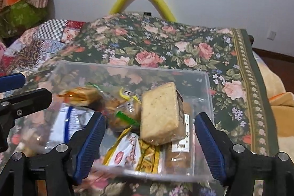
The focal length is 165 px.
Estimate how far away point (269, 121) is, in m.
0.244
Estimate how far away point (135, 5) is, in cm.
129.8
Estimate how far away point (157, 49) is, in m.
0.453
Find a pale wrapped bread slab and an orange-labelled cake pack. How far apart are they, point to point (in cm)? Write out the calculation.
Pale wrapped bread slab: at (160, 114), depth: about 20.6 cm
Orange-labelled cake pack: at (82, 96), depth: about 21.9 cm
Gap in the image plane: about 11.2 cm
Depth gap = 21.9 - 20.6 = 1.3 cm
Distance = sqrt(gap in the image plane^2 + depth gap^2) = sqrt(11.2^2 + 1.3^2) = 11.3 cm
